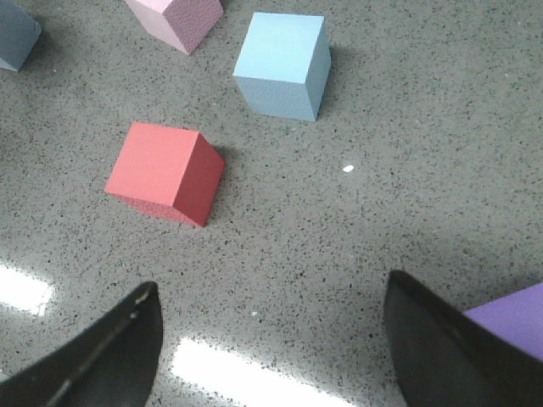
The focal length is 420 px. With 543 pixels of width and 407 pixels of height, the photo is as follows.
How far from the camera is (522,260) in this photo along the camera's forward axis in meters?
0.290

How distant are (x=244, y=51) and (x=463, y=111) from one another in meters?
0.181

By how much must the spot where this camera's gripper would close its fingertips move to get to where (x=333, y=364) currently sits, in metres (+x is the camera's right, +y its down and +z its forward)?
(0.043, 0.088, 0.180)

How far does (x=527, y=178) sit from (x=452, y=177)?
0.165 feet

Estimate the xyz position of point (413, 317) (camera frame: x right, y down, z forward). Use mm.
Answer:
(33, 28, 95)

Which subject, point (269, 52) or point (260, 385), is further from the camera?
point (269, 52)

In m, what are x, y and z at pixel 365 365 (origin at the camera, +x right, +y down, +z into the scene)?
(0.067, 0.119, 0.291)

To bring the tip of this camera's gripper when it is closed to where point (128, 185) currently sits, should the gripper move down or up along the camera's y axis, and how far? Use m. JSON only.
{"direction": "up", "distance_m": 0.038}

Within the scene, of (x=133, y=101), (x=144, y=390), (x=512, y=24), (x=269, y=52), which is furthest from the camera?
(x=133, y=101)

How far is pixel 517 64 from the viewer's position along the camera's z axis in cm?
34.0

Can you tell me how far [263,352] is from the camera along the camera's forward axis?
310 millimetres

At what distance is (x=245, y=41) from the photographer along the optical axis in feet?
1.094

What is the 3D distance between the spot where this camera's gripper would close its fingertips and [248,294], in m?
0.217

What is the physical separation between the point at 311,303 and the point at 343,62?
0.215 m

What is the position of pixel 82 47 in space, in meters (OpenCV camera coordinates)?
(-0.206, -0.162, 0.466)

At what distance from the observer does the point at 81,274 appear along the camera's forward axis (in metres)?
0.369

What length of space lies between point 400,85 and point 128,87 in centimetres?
26.6

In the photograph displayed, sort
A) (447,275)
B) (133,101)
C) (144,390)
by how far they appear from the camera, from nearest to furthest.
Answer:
1. (144,390)
2. (447,275)
3. (133,101)

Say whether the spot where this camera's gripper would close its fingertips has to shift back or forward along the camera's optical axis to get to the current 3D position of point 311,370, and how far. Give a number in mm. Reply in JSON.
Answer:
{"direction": "forward", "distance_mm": 182}

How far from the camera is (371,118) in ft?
1.160

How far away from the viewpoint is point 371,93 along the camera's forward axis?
1.185ft

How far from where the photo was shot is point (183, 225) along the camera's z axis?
361 millimetres

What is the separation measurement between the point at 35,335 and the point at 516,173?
40.8 centimetres

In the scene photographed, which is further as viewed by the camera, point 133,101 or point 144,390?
point 133,101

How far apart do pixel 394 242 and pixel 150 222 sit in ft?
0.679

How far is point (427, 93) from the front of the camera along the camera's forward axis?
34.9cm

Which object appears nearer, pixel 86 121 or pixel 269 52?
pixel 269 52
